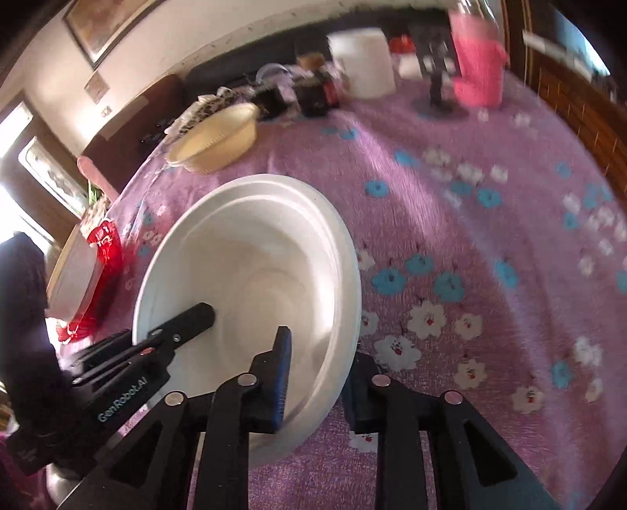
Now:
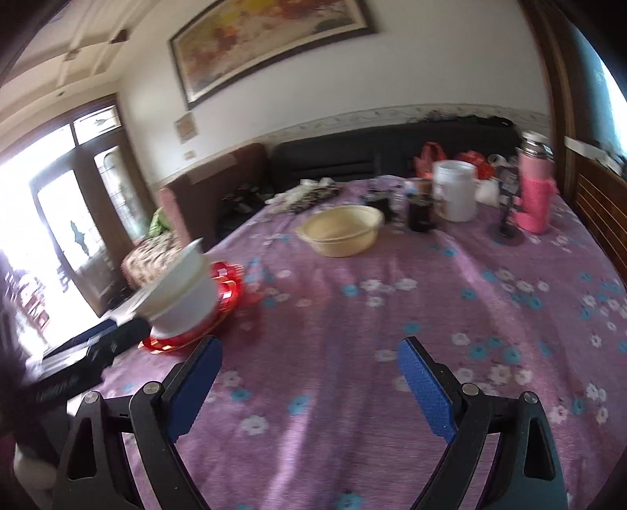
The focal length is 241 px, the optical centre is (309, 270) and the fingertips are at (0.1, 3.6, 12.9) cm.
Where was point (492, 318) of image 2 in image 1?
[414, 224]
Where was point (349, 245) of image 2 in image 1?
[218, 154]
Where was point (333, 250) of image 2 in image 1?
[202, 165]
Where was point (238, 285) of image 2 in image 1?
[112, 244]
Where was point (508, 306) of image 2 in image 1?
[440, 203]
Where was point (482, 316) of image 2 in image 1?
[397, 220]
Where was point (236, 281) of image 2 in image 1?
[109, 240]
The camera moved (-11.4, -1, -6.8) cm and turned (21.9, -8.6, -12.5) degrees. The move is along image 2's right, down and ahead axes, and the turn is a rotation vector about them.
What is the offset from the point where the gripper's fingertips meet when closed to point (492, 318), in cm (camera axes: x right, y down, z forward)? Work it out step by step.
Match in image 1: (414, 224)
Lens distortion: too large to triangulate
Depth by eye ≈ 22.1 cm
Right of the camera ≈ 21.7 cm
Down from the camera ≈ 5.8 cm
Offset = (right, down, depth) - fingertips = (21.7, 5.8, 22.1) - (0.1, 3.6, 12.9) = (21.6, 2.2, 9.2) cm
Between the fingers? no
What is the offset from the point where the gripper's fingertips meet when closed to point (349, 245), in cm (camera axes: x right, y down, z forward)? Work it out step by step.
Match in image 1: (218, 154)
Lens distortion: too large to triangulate
Depth by eye ≈ 37.4 cm
Right of the camera = (x - centre x) · depth / focal length = (349 - 309) · 37.4 / 241 = 6.2 cm
Down from the camera = (y - centre y) · depth / focal length = (245 - 270) · 37.4 / 241 = -3.9 cm
Offset = (right, down, depth) - fingertips = (6.2, -3.9, 37.4) - (0.1, 3.6, 12.9) = (6.1, -7.5, 24.5) cm
Between the fingers? no
